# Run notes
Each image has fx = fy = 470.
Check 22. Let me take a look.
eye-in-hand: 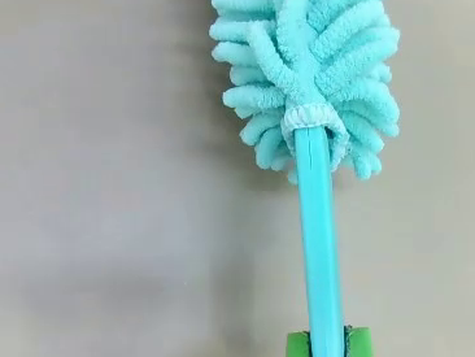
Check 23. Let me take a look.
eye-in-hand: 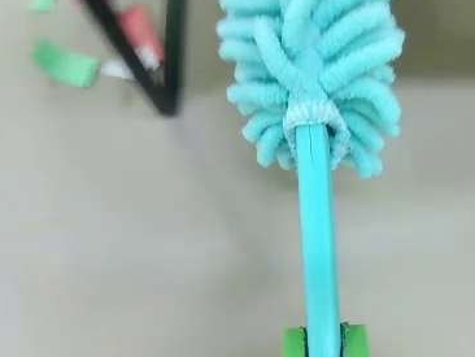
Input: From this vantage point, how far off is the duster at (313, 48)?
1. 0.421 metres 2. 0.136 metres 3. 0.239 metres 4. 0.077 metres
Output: 2
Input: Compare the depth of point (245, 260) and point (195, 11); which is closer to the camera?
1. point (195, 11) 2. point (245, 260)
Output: 2
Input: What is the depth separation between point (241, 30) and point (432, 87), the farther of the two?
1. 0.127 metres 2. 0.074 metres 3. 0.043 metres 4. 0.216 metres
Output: 1
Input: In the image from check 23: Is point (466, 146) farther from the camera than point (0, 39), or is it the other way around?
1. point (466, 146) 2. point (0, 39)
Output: 2
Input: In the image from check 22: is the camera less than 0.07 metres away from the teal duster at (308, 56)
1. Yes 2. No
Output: 2
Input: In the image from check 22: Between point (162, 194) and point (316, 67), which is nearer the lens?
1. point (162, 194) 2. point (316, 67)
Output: 2
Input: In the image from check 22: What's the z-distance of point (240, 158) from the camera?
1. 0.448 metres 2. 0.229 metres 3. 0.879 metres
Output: 2
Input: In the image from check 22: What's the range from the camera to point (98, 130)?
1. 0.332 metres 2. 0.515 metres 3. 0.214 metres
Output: 3
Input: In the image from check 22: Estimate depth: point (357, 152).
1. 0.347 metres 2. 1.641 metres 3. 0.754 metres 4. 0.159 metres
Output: 4
